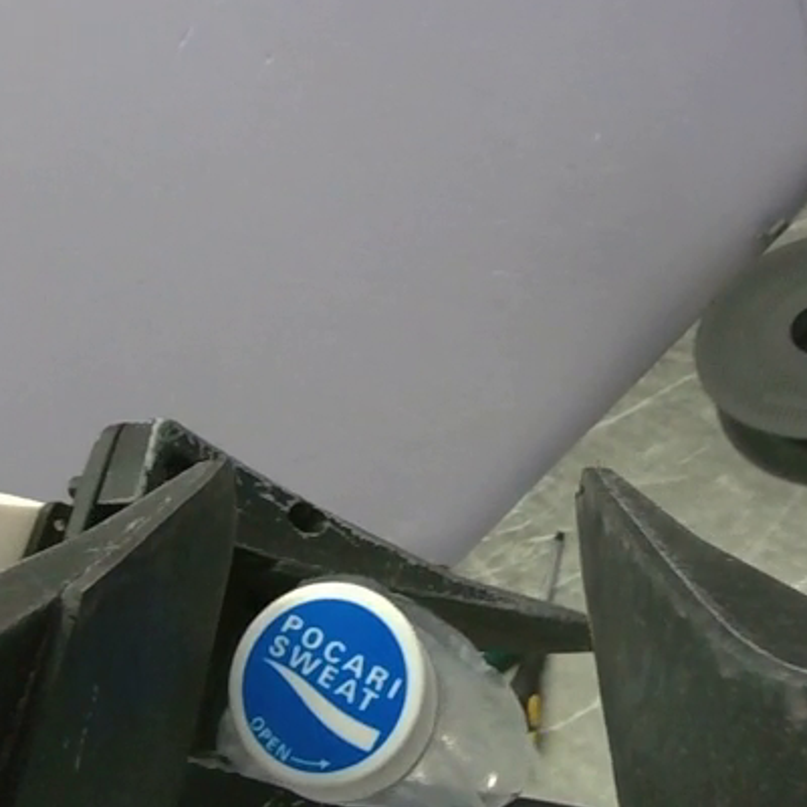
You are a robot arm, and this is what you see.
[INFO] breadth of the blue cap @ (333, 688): 0.03 meters
